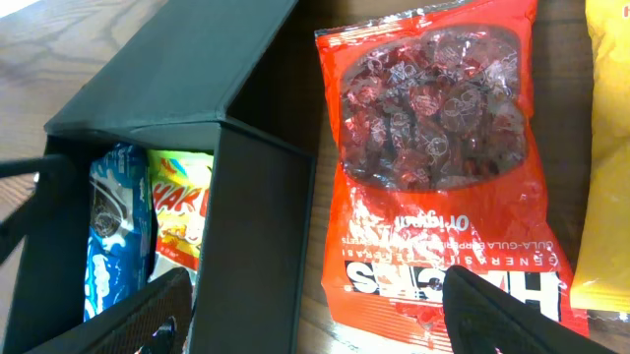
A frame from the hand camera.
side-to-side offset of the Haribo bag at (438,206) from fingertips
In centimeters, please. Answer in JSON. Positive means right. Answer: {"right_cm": 5.4}
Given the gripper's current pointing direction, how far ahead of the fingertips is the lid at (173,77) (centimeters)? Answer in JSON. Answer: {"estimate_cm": 12.9}
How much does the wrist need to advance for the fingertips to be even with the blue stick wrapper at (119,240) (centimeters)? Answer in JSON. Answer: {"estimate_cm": 12.2}
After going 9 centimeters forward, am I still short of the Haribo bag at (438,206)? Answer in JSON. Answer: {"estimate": false}
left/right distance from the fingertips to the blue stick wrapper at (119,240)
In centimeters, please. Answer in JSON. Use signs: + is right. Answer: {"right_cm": -14.4}
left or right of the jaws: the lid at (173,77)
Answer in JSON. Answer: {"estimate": "left"}
